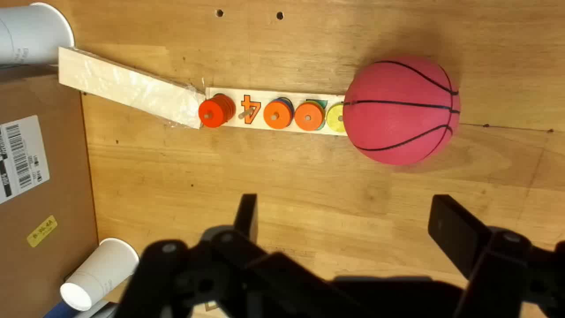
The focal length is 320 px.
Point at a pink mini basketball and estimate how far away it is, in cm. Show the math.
Location: (401, 105)
Endpoints: (393, 59), (409, 163)
Span in pixels = sqrt((409 - 393)**2 + (163 - 59)**2) = 105 px
True span ~ 10.5 cm
Depth = focal length * true span / span in pixels = 320 * 10.5 / 105 = 32.0 cm
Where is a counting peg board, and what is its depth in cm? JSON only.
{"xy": [250, 98], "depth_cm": 43.9}
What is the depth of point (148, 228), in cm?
59.0
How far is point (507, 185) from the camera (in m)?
0.416
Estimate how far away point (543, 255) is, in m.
0.115
